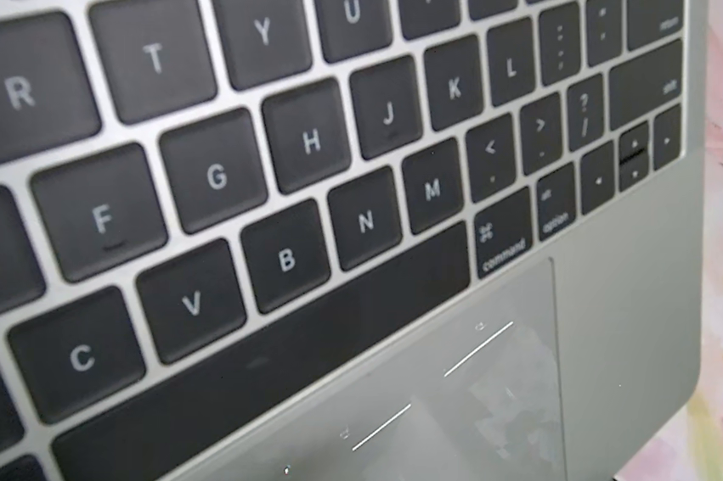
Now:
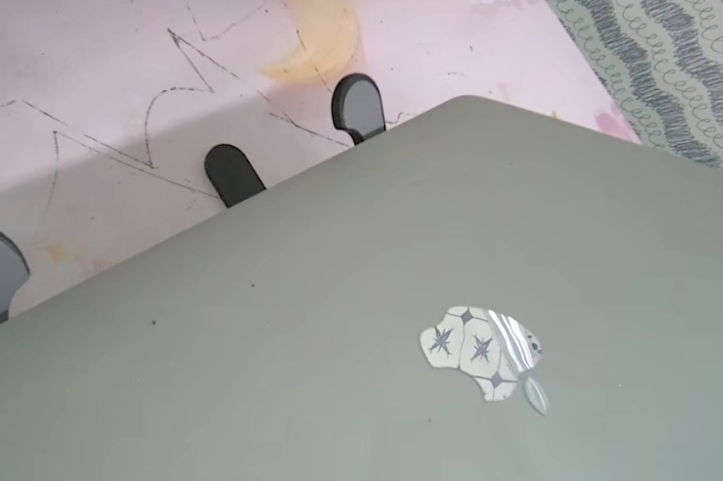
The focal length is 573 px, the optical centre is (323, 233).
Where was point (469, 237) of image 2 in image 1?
out of view
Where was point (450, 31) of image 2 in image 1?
out of view
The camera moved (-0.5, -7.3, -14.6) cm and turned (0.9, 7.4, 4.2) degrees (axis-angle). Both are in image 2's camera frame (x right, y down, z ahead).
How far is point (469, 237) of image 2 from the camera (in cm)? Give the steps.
In image 1: out of view, so can't triangulate
Depth ≈ 20.2 cm
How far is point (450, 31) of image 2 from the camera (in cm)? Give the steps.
In image 1: out of view, so can't triangulate
Depth ≈ 53.5 cm
